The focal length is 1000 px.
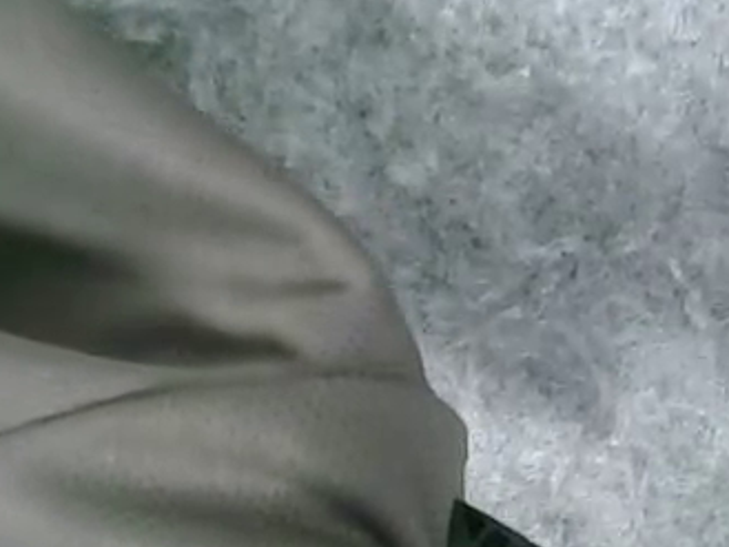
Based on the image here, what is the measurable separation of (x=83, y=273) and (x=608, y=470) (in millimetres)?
99

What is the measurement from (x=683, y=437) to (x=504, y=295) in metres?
0.044

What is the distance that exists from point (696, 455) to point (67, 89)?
124 mm

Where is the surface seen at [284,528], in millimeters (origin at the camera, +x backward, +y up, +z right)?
(-119, -30, -10)

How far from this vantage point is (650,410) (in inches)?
7.11

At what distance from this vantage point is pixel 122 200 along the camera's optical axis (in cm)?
15.5

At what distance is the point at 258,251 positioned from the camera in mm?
150

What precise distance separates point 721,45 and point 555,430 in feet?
0.243

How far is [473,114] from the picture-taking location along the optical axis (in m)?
0.170

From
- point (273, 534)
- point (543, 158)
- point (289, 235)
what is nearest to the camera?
point (273, 534)

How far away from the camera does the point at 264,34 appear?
0.557 ft

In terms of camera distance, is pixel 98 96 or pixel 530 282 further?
pixel 530 282

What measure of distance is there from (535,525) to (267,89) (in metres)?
0.094

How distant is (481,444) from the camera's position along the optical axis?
186 mm

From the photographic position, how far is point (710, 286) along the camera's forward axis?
17.3 cm

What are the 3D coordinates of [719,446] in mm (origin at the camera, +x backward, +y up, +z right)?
(-181, -32, 67)

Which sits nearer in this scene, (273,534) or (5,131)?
(273,534)

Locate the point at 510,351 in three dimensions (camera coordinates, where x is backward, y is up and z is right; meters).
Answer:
(-0.180, -0.014, 0.026)

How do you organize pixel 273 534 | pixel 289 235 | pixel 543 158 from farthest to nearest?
1. pixel 543 158
2. pixel 289 235
3. pixel 273 534

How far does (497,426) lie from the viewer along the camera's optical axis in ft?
0.604

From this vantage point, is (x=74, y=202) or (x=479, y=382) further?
(x=479, y=382)

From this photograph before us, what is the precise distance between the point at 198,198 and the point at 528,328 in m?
0.063

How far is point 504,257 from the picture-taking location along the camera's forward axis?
0.175m
